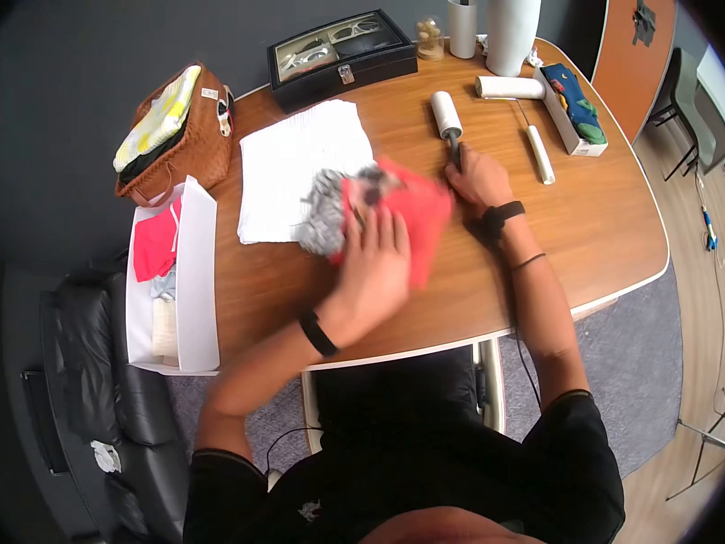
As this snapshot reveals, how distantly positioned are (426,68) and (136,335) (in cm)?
91.7

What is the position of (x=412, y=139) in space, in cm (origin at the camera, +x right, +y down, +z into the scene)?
(10.0, -26.0, 49.6)

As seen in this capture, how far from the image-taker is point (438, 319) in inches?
17.25

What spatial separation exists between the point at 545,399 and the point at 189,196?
706 millimetres

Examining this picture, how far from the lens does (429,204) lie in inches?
15.86

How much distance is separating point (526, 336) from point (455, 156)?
12.76 inches

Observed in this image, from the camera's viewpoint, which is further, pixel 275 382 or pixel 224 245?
pixel 224 245

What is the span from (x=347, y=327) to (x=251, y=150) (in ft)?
1.46

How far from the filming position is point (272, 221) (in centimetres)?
48.2

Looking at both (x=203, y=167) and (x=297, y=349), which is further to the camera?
(x=203, y=167)

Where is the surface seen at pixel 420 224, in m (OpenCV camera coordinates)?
(0.084, -0.069, 0.394)

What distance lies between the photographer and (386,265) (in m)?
0.35

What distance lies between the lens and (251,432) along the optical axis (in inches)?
48.47

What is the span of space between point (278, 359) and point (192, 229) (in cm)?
33.5

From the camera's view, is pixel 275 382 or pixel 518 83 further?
pixel 518 83

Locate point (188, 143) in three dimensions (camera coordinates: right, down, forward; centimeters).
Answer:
(-34.6, -26.0, 43.5)

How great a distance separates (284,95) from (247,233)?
0.33m

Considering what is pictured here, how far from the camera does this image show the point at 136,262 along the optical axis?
0.49 metres

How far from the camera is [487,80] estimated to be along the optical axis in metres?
0.44

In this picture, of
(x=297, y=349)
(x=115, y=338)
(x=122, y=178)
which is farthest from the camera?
(x=115, y=338)

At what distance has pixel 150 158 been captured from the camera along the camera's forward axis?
0.42 m

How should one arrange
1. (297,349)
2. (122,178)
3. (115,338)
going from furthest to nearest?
1. (115,338)
2. (122,178)
3. (297,349)

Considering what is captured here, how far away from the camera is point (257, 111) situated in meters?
0.63
